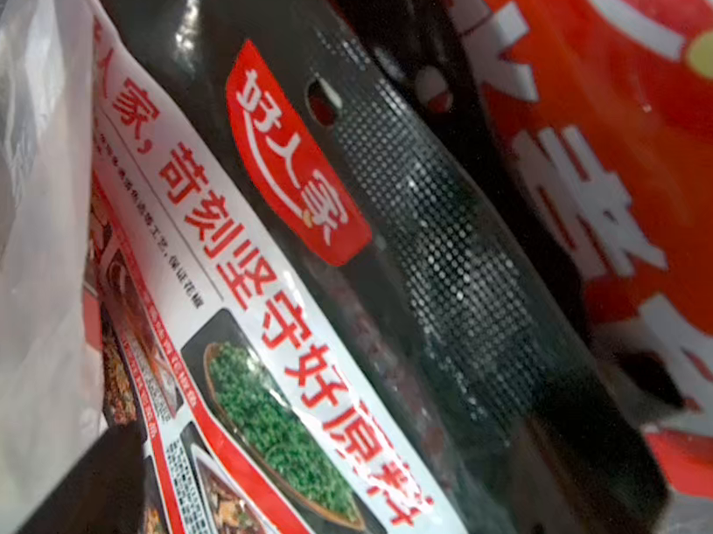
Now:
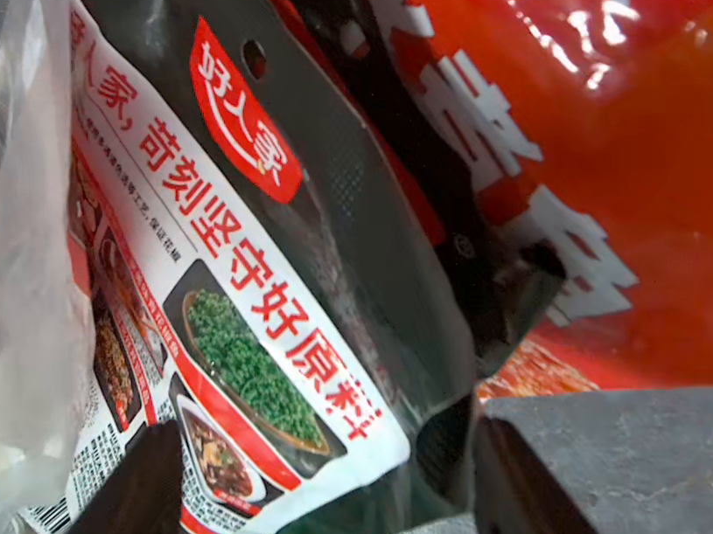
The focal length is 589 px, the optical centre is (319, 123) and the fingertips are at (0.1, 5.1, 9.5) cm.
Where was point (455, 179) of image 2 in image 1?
[552, 268]
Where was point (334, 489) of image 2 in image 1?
out of view
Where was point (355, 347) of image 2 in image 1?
[405, 427]
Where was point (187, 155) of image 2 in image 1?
[216, 190]
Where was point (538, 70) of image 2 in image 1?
[678, 167]
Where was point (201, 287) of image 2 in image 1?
[226, 339]
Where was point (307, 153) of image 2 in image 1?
[375, 214]
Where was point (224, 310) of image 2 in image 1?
[252, 369]
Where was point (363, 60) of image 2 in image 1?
[444, 114]
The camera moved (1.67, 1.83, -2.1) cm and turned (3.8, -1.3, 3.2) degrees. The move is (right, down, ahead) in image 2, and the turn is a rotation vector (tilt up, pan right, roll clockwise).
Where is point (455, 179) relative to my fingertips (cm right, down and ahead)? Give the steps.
In image 1: (552, 268)
Lens distortion: small
Without the rotation = (552, 268) rotated by (-3.8, 1.3, -3.2) degrees = (581, 298)
Shift in x = 581 − 455 = 126 px
Pixels from centre = 581 − 319 = 262 px
Depth = (focal length × move right − pixels from centre × move ahead) / shift = (589 × 1.67 − 262 × (-2.1)) / 126 = (983.63 − (-550.2)) / 126 = 1533.83 / 126 = 12.2 cm
Right of the camera = (x − centre x) × depth / focal length = (455 − 319) × 12.2 / 589 = 2.8 cm
Down from the camera = (y − centre y) × depth / focal length = (179 − 123) × 12.2 / 589 = 1.2 cm
From the fingertips = (right, down, depth) − fingertips = (2.8, 1.2, 12.2) − (0.1, 5.1, 9.5) = (2.7, -3.9, 2.7) cm
Between the fingers? no
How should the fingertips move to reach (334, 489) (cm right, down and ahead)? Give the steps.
In image 1: out of view, so can't triangulate
Depth ≈ 16.0 cm
Right of the camera ≈ 0.4 cm
Down from the camera ≈ 9.3 cm
From the fingertips = (right, down, depth) − fingertips = (0.4, 9.3, 16.0) − (0.1, 5.1, 9.5) = (0.3, 4.2, 6.5) cm
Between the fingers? no
